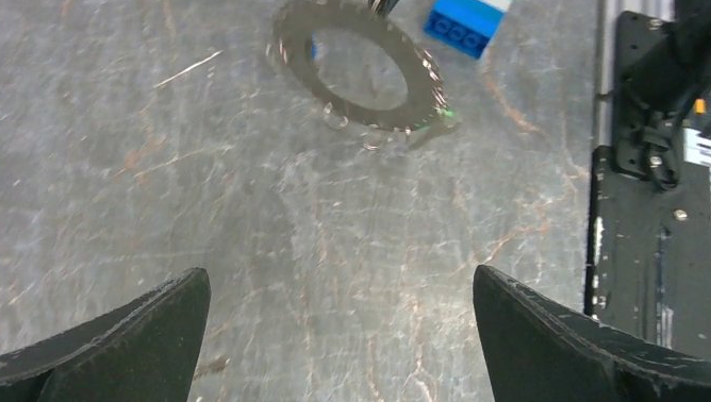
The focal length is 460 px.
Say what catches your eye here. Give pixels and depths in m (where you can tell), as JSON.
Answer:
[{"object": "green key", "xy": [440, 122], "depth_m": 0.438}, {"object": "toothed keyring", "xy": [361, 63]}]

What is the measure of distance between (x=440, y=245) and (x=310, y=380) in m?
0.153

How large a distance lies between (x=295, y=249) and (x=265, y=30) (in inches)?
8.74

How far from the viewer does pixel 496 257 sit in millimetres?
396

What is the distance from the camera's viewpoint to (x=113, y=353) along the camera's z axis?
85 millimetres

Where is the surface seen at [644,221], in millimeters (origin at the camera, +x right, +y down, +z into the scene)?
(265, 19, 426)

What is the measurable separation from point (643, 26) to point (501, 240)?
30.9cm

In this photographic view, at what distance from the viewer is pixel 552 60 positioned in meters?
0.484

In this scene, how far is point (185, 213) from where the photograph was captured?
0.374 m

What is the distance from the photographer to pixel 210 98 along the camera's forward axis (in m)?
0.416

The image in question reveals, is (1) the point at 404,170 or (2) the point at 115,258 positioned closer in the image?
(2) the point at 115,258

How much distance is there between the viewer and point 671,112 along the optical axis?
1.485 ft

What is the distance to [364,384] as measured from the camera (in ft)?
1.128

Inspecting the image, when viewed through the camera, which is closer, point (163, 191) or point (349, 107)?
point (163, 191)

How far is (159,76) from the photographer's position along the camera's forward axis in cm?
41.8

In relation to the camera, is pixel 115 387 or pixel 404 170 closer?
pixel 115 387

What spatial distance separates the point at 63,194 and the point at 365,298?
0.259m

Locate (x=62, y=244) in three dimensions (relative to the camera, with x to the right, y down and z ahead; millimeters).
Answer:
(-230, 34, 352)
